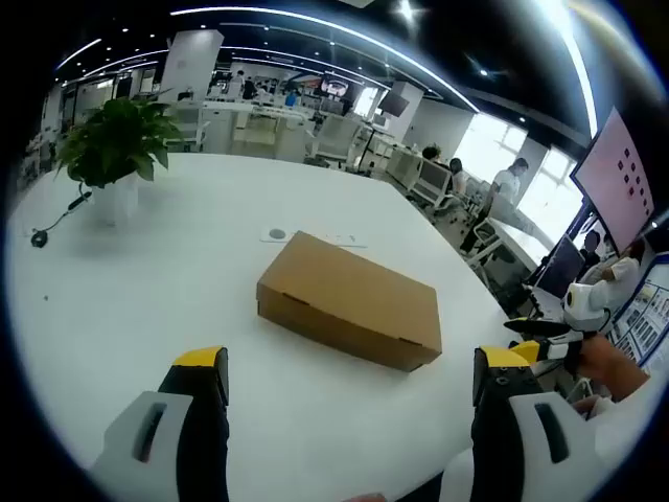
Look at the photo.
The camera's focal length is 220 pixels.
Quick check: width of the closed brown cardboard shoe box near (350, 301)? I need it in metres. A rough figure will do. Approx. 0.17 metres.
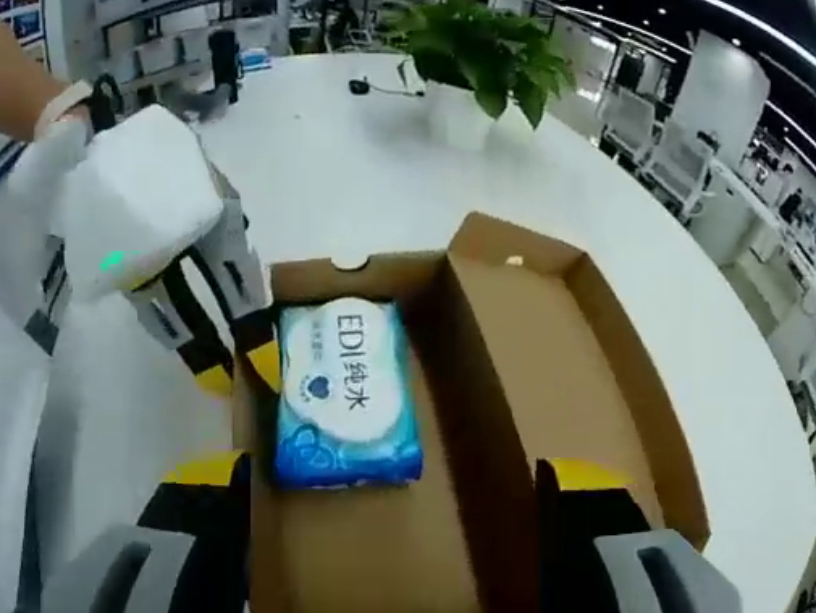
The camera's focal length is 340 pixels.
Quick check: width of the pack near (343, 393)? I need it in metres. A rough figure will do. Approx. 0.09 metres.
